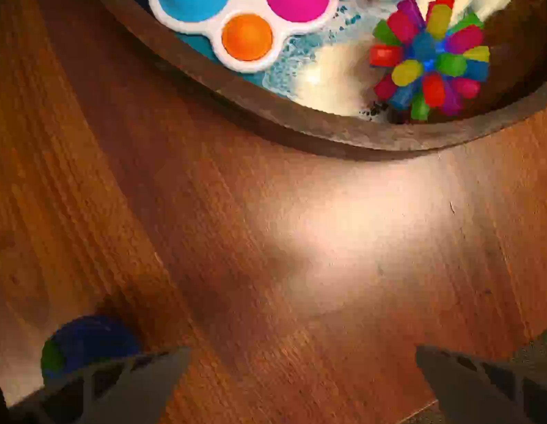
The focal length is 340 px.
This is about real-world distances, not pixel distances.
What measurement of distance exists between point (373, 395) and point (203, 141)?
23.8 cm

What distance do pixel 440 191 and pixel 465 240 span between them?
0.045m

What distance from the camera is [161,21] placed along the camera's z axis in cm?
22.6

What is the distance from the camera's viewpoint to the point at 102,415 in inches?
2.66

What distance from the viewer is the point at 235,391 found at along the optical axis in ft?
0.798

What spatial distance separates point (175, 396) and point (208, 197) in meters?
0.155

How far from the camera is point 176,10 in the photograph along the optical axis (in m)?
0.223

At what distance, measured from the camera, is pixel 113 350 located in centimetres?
19.3

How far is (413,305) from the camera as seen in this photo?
25.0 centimetres

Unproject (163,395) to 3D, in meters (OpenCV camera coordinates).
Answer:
(-0.034, 0.055, 0.094)

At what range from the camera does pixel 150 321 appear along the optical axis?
0.792 feet

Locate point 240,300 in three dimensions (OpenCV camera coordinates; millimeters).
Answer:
(-26, 65, 245)

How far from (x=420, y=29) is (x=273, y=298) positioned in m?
0.198

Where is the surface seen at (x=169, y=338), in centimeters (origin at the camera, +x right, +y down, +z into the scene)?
(-7.9, 9.2, 24.2)

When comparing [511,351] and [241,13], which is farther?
[511,351]

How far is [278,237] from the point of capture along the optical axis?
0.808ft

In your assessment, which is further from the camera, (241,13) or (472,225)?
(472,225)

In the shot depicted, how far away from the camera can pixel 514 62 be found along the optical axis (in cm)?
24.2

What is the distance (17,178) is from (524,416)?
312 millimetres

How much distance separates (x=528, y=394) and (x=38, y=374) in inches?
12.35
